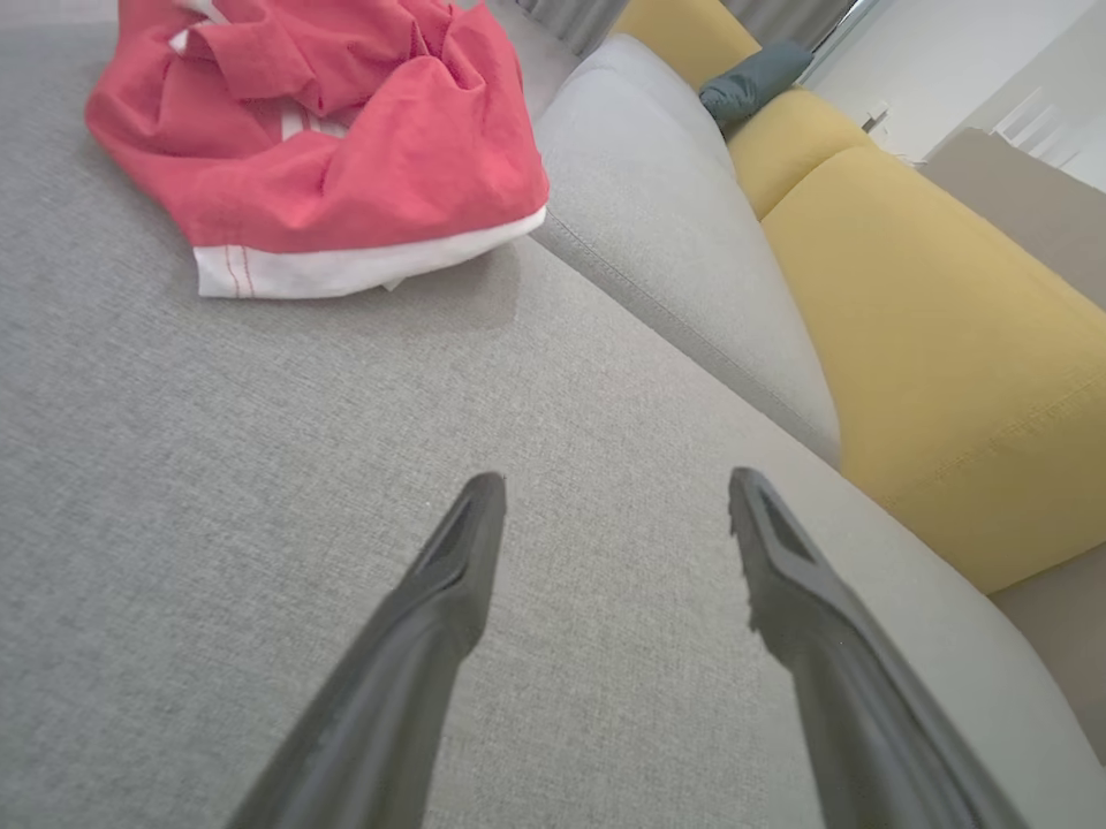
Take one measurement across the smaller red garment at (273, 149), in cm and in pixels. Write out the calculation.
Real size ≈ 17.7 cm
Opposite edges: (106, 149), (535, 149)
Size in the image = 535 − 106 = 429 px
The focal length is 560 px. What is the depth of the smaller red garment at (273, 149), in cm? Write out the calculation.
Distance from the camera = focal length × real size ÷ size in the image = 560 × 17.7 ÷ 429 = 23.1 cm
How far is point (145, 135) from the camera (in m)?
0.201
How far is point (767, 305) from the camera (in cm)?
81.1
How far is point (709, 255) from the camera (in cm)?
75.3
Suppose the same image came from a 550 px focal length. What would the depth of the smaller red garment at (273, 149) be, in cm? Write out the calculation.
Distance from the camera = focal length × real size ÷ size in the image = 550 × 17.7 ÷ 429 = 22.7 cm
